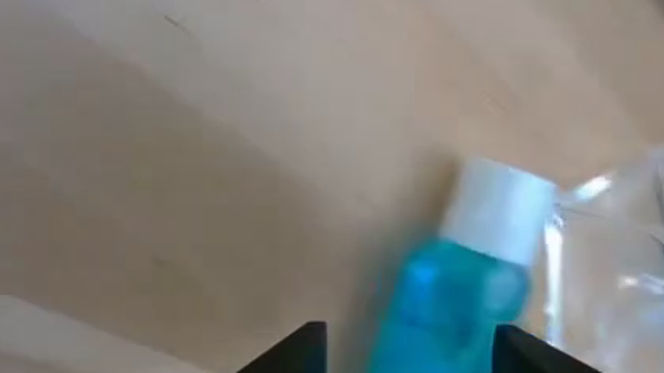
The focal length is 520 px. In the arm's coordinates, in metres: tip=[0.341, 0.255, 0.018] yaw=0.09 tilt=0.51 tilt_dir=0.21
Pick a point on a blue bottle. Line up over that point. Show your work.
Blue bottle: at (434, 369)
Going straight down, the gripper lands at: (394, 335)
Gap right in the picture ~ 0.007 m
Gap up in the picture ~ -0.008 m
Picture right, in the arm's axes = (cos(yaw), sin(yaw)) = (cos(0.09), sin(0.09)) = (0.996, 0.090)
Picture up, in the arm's axes = (-sin(yaw), cos(yaw)) = (-0.090, 0.996)
Move = gap right * picture right + gap up * picture up = 0.007 * (0.996, 0.090) + (-0.008) * (-0.090, 0.996) = (0.008, -0.007) m
Target = tip + move = (0.341, 0.255) + (0.008, -0.007) = (0.349, 0.248) m
Length of the move = sqrt(0.008**2 + (-0.007)**2) = 0.011 m
Lined up to begin with (within 0.02 m)? 0.011 < 0.02, so yes
